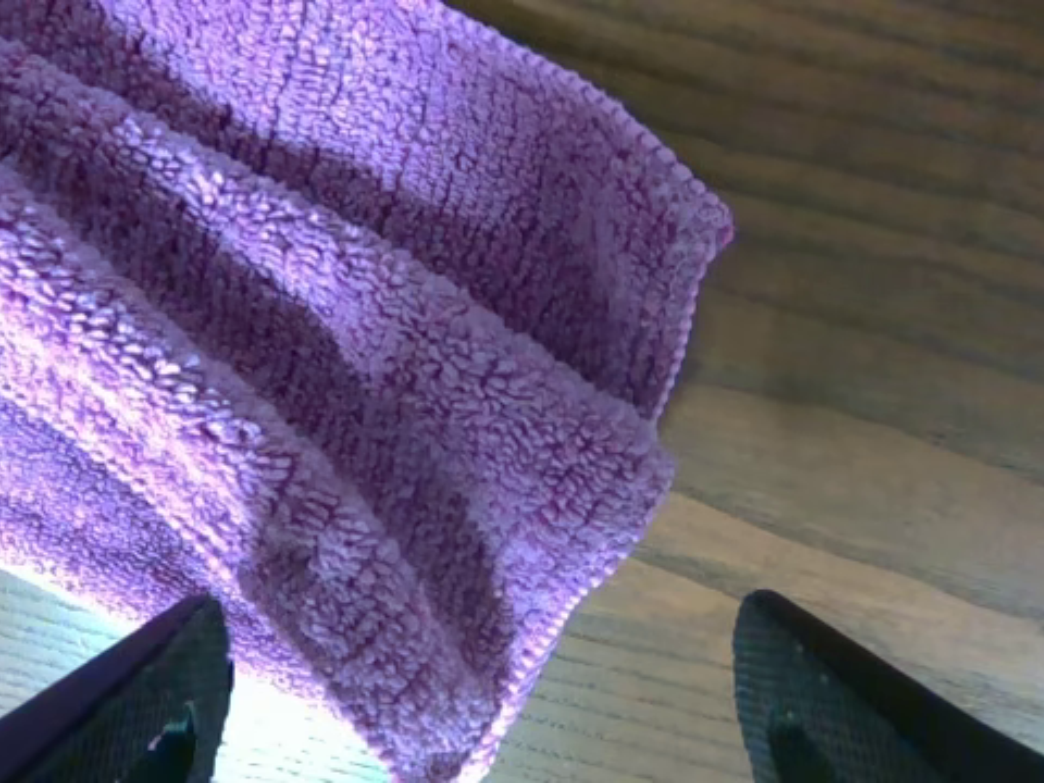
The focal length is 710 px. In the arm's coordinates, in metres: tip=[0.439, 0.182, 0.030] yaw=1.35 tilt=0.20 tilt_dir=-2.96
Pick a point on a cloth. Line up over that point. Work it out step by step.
Cloth: pixel (220, 327)
Spot straight below the gripper: (478, 594)
Offset right in the image ≈ -0.040 m
Offset up in the image ≈ 0.040 m
Image right, in the arm's axes = (cos(yaw), sin(yaw)) = (cos(1.35), sin(1.35)) = (0.219, 0.976)
Image up, in the arm's axes = (-sin(yaw), cos(yaw)) = (-0.976, 0.219)
Move = offset right × image right + offset up × image up = -0.040 × (0.219, 0.976) + 0.040 × (-0.976, 0.219) = (-0.048, -0.030) m
Goal = tip + move = (0.439, 0.182) + (-0.048, -0.030) = (0.391, 0.152) m
Distance to move = √((-0.048)² + (-0.030)²) = 0.057 m
Lined up before the move (within 0.02 m)? 0.057 ≥ 0.02, so no
